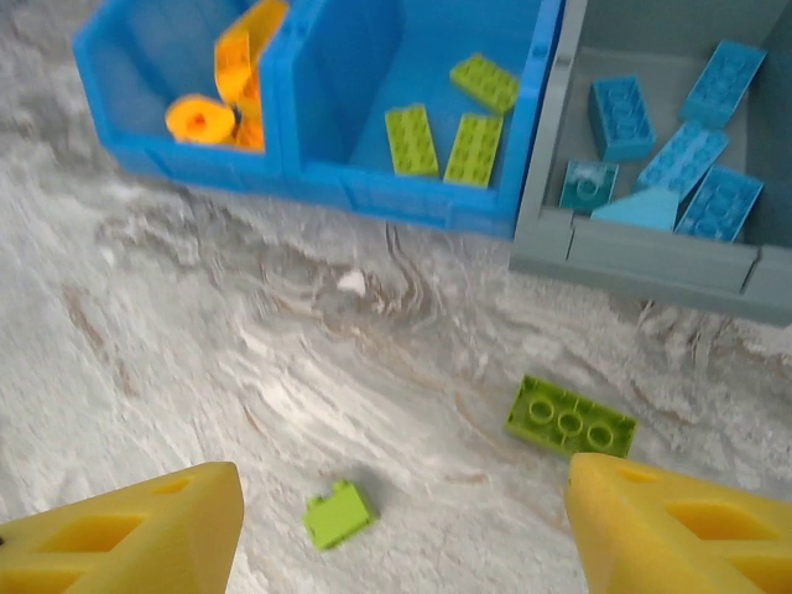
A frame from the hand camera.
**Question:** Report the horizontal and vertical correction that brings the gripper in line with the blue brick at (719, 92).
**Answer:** Right 228 mm and up 59 mm.

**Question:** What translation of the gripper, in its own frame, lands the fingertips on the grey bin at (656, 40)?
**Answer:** Right 205 mm, up 95 mm and forward 358 mm.

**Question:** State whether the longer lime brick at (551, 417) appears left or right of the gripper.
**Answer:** Right.

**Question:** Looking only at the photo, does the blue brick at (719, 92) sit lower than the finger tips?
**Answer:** No.

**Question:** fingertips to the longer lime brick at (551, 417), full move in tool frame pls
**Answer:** Right 83 mm, down 98 mm and forward 139 mm.

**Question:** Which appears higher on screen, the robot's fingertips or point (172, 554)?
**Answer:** The robot's fingertips.

